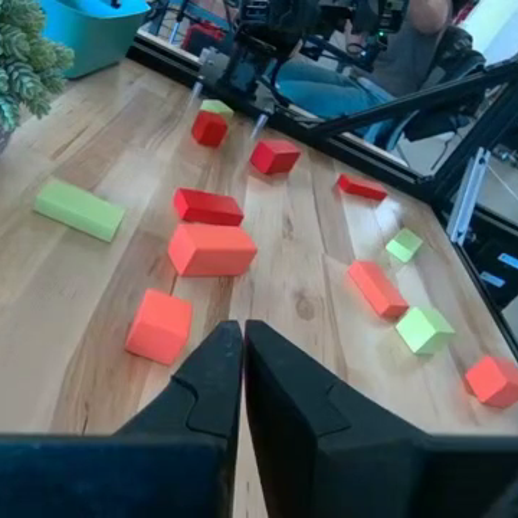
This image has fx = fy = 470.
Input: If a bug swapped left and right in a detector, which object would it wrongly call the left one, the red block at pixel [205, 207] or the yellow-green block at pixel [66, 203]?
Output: the red block
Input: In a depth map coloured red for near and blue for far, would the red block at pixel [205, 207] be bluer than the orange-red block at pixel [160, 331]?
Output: yes
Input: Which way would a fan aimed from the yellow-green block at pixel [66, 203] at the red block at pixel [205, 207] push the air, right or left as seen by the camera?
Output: right
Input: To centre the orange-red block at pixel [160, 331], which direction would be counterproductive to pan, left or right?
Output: right
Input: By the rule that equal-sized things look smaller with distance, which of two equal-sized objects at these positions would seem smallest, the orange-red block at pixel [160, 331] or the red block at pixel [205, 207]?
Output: the red block
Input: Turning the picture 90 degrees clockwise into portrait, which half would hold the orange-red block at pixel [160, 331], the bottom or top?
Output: top
